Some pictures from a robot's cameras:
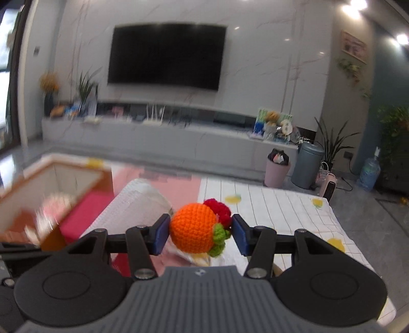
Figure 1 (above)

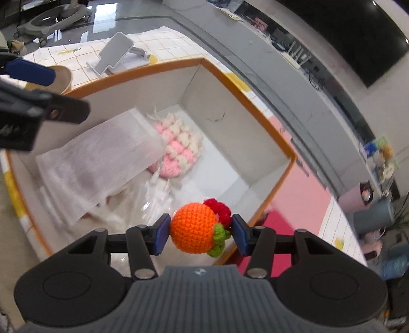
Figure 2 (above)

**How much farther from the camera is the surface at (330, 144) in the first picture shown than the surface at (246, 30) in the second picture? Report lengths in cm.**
53

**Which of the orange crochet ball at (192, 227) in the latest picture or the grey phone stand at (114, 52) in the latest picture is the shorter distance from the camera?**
orange crochet ball

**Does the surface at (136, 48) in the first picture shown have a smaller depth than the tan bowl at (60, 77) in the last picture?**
no

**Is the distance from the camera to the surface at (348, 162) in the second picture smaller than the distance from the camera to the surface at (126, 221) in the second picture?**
no

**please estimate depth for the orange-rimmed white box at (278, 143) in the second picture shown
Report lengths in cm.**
26

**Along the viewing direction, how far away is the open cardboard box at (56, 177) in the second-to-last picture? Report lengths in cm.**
44

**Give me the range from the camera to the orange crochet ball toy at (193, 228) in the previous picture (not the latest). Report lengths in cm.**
11

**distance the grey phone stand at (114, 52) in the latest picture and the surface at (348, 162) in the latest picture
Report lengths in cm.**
174

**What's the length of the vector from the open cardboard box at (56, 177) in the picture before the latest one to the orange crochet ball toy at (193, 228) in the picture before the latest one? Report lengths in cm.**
53

